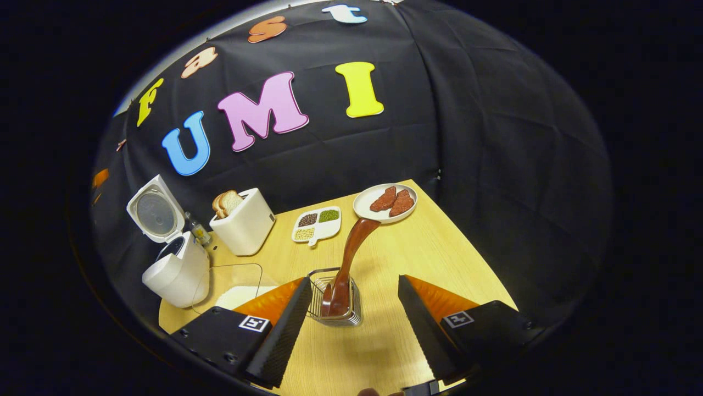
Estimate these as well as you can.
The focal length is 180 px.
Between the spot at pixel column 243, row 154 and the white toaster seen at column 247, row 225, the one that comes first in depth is the white toaster seen at column 247, row 225.
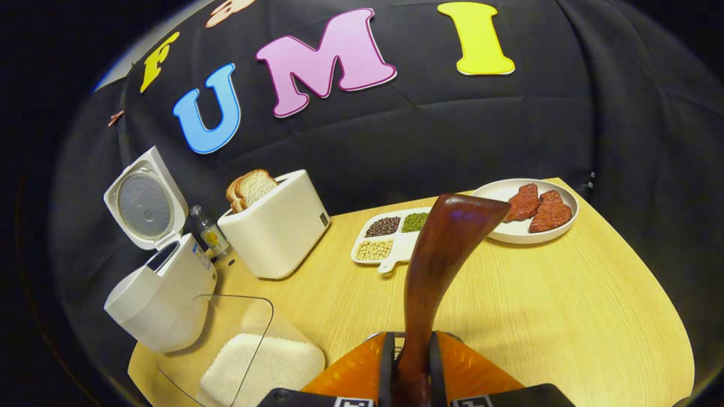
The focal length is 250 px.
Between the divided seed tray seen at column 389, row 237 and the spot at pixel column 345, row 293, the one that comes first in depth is the spot at pixel column 345, row 293.
